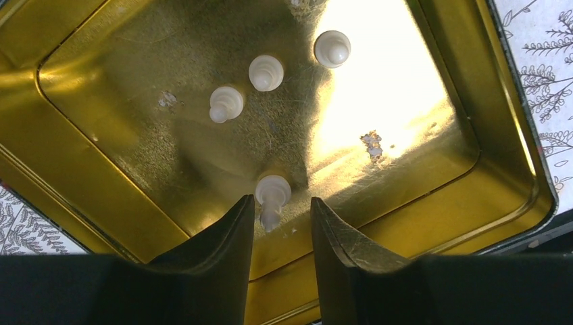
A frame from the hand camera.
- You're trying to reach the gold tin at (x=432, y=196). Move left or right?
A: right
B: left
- A
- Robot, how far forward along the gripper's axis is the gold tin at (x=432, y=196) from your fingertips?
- 9 mm.
